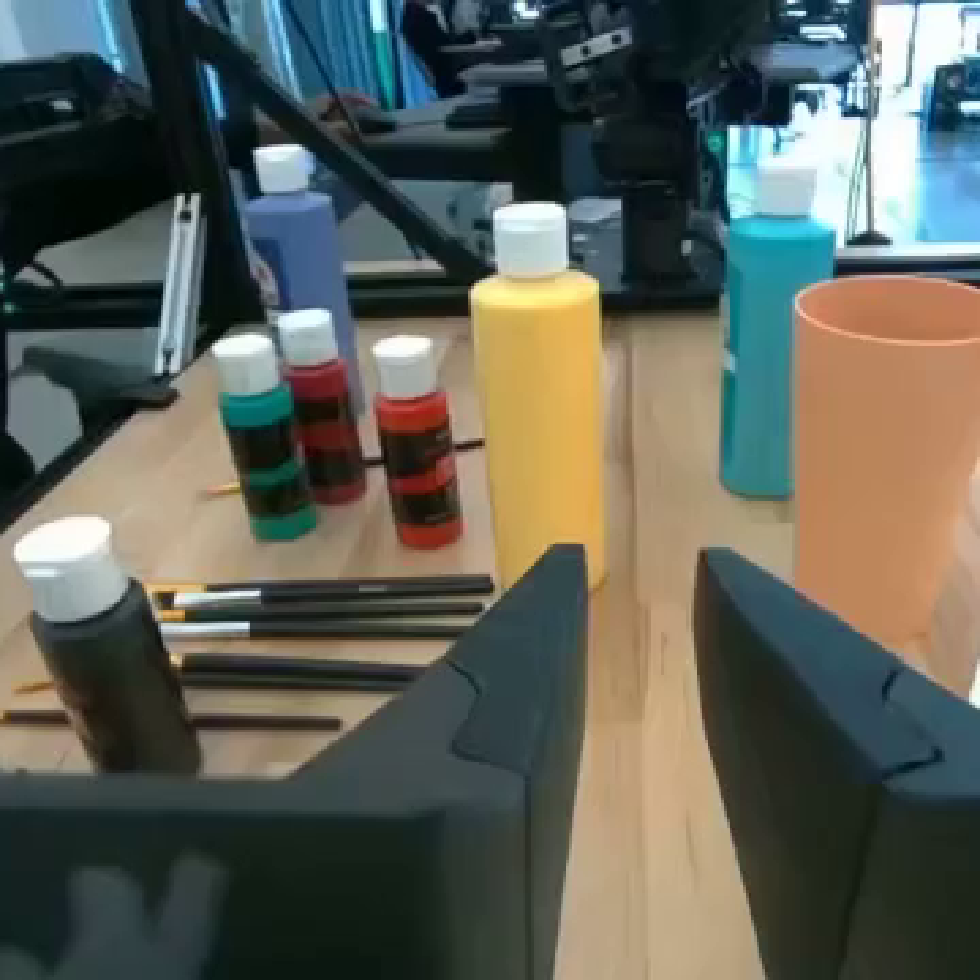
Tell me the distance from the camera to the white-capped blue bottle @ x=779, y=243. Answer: It's 0.390m away.
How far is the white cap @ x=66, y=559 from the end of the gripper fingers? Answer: It's 0.214m.
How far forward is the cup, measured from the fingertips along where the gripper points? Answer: Still 0.201m.
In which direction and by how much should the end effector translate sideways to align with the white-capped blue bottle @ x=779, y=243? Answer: 0.081m to the right.
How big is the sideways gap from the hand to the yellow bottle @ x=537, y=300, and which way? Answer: Close to 0.023m to the left.
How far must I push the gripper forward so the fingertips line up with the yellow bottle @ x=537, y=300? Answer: 0.229m.
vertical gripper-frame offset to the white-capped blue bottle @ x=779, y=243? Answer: Around 0.022m up, I think.
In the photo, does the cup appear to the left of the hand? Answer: No.
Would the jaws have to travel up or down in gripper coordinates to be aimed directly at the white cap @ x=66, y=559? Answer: It's down.
